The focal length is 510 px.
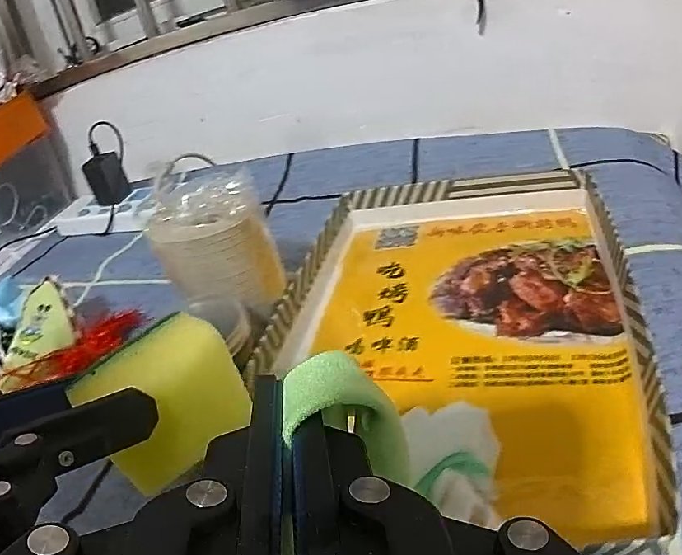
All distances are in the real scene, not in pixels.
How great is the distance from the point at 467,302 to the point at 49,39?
2.744 ft

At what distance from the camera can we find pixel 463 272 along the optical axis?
0.374 meters

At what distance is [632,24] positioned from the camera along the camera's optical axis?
47.7 cm

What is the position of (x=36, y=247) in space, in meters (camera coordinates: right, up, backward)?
(-0.441, 0.042, -0.644)

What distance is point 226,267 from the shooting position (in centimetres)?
31.8

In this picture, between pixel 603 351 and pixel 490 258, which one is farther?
pixel 490 258

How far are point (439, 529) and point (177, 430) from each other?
12.3 centimetres

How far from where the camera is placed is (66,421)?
0.132 m

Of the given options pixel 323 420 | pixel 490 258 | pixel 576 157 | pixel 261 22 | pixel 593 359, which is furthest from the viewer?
pixel 261 22

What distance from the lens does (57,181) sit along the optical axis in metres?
0.776

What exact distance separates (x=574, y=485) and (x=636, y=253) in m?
0.205

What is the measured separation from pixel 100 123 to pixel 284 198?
392 mm

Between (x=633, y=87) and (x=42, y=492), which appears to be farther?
(x=633, y=87)

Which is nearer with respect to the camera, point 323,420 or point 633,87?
point 323,420

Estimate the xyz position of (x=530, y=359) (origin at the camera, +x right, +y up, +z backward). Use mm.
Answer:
(115, -49, -287)

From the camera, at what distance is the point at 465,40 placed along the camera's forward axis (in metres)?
0.547

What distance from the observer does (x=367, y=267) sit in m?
0.414

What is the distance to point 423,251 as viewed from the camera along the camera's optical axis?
0.412 metres

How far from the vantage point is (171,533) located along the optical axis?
2.61 inches

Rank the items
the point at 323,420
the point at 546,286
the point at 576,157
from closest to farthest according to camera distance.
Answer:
the point at 323,420 < the point at 546,286 < the point at 576,157

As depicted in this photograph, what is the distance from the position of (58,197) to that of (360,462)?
2.853ft

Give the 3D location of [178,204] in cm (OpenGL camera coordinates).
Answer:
(-11.2, 5.1, -33.5)

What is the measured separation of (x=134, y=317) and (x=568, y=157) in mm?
459
